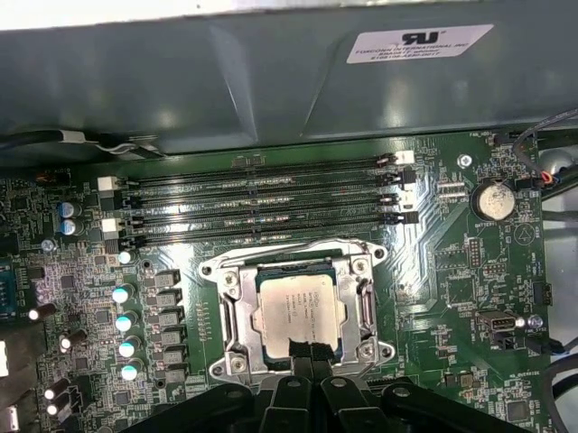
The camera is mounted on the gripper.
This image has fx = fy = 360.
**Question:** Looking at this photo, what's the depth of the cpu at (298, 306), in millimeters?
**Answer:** roughly 191 millimeters

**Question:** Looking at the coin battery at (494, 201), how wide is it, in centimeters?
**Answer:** roughly 2.4 centimeters

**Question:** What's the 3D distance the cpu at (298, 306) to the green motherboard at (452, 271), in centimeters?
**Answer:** roughly 9.0 centimeters

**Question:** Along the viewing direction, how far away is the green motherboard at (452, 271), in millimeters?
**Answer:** roughly 202 millimeters

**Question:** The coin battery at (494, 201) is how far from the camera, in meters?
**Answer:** roughly 0.195 meters

